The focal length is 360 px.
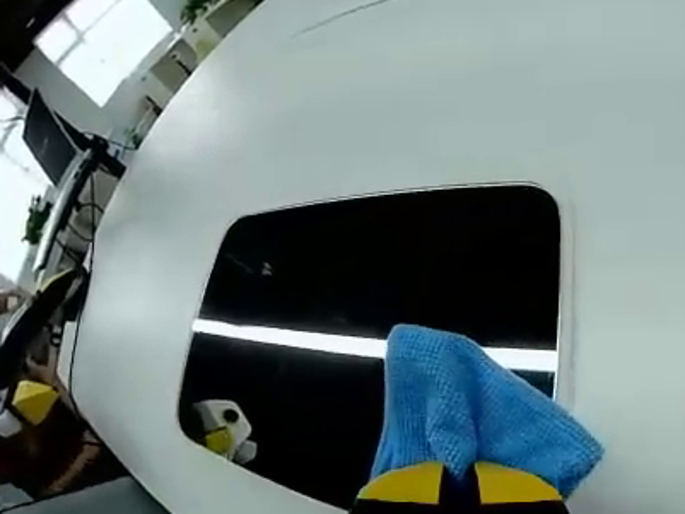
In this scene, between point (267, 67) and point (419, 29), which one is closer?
point (419, 29)

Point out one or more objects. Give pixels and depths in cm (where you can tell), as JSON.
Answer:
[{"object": "blue cleaning cloth", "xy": [460, 410], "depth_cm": 10.2}, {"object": "dark rectangular mirror", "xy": [368, 313]}]

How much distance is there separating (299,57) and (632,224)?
1.335 feet

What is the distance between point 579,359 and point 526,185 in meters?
0.086

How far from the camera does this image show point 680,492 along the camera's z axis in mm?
64

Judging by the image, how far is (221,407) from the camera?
19.7 cm

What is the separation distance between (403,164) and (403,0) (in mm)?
305

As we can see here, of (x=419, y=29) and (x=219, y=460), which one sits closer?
(x=219, y=460)

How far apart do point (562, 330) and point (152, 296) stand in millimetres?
336

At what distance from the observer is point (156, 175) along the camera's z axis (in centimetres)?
48.3

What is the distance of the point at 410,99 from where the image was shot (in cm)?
23.7

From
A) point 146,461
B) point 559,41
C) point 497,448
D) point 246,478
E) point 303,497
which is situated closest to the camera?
point 497,448

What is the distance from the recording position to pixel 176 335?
0.262 metres

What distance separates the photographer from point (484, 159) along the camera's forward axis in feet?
0.584

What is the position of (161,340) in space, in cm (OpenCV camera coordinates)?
(-15.9, 6.3, 27.5)

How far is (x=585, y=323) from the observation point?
11.4 cm

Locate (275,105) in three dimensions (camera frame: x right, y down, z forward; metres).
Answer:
(-0.076, -0.158, 0.350)

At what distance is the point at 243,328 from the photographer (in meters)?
0.212
